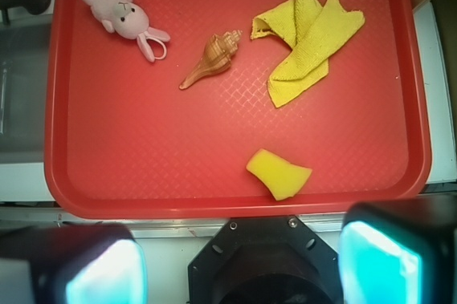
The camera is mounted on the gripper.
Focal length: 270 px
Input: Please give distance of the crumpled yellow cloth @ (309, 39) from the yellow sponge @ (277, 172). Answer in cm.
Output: 14 centimeters.
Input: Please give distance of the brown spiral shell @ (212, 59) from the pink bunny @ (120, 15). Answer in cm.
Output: 10 centimeters.
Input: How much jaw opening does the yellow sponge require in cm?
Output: 3 centimeters.
